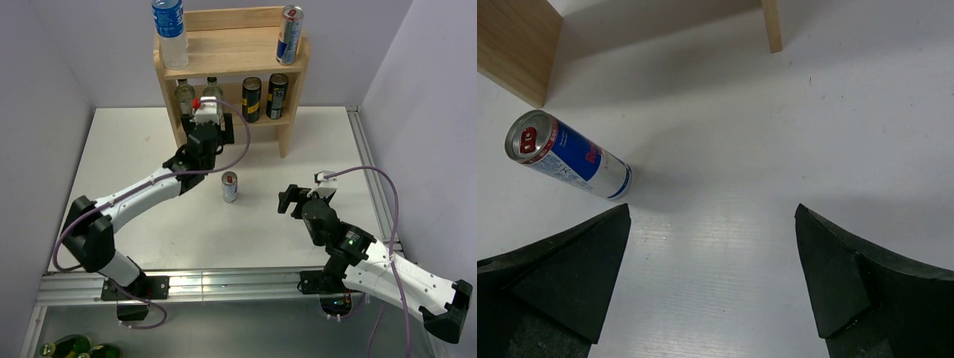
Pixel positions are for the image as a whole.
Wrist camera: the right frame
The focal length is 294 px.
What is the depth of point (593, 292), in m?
0.109
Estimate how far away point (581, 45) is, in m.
0.494
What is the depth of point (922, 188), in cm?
27.5
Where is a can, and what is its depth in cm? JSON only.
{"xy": [570, 155], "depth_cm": 27.7}
